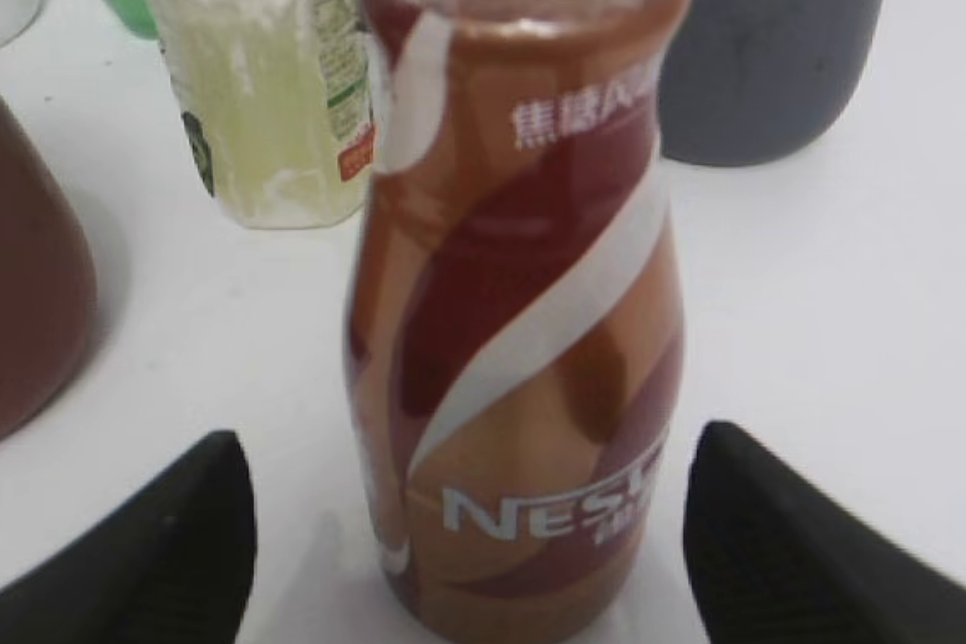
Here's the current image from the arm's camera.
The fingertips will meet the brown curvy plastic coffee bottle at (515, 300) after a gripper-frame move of 0.005 m to the right, 0.033 m up and 0.005 m back.
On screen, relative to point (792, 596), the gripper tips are higher.
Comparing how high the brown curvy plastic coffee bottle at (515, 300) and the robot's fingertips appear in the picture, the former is higher.
